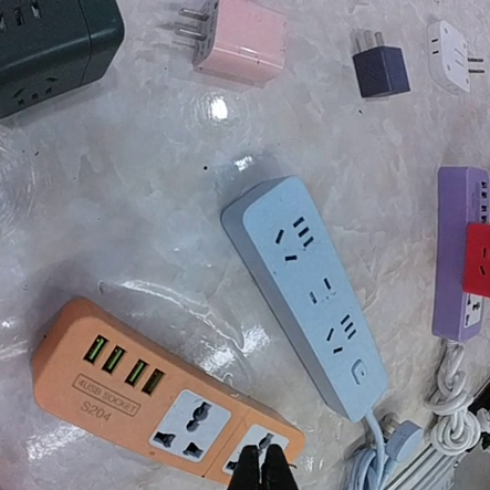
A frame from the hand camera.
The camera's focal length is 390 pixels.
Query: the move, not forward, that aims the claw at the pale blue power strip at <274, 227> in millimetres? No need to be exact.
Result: right: 9 mm and up: 18 mm
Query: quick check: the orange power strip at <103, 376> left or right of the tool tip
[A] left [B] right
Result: A
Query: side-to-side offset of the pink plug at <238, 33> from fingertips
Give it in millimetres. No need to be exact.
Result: left: 9 mm
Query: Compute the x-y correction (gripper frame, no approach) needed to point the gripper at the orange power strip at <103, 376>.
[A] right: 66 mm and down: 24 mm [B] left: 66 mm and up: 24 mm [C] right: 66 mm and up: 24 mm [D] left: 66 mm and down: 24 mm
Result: D
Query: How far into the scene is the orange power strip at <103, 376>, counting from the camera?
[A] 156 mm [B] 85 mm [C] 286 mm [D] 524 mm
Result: A
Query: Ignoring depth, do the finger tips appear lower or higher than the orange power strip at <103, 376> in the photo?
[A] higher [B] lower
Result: B
